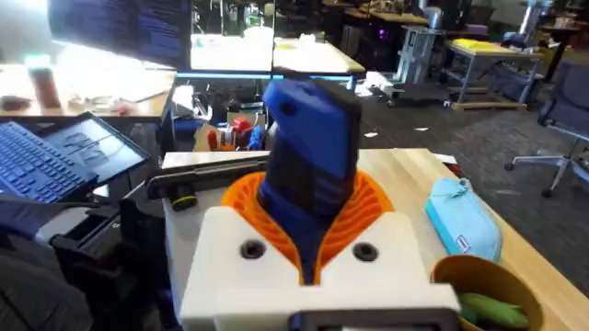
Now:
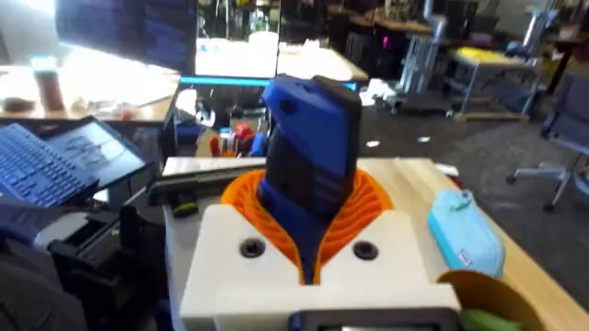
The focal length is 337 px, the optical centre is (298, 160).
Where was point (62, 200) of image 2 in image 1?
[61, 196]
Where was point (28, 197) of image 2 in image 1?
[28, 193]
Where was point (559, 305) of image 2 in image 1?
[556, 288]
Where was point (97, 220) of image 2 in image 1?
[97, 214]
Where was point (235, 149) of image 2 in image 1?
[233, 142]
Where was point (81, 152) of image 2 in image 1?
[79, 148]
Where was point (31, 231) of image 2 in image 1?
[33, 226]
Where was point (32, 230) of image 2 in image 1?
[33, 225]
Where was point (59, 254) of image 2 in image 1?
[61, 248]
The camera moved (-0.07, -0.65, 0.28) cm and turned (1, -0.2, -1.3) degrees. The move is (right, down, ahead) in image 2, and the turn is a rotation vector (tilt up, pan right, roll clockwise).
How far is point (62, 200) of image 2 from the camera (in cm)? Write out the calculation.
In image 1: (61, 196)
Lens distortion: small
Without the rotation = (61, 196) rotated by (-1, 0.2, 1.3) degrees = (61, 196)
Disparity in y = 196 - 200 = -4 px, too small to triangulate
Depth: about 70.7 cm
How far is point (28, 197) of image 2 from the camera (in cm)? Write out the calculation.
In image 1: (28, 193)
Lens distortion: small
Without the rotation = (28, 193) rotated by (-1, 0.2, 1.3) degrees = (29, 193)
Disparity in y = 193 - 197 = -4 px, too small to triangulate
Depth: about 70.6 cm
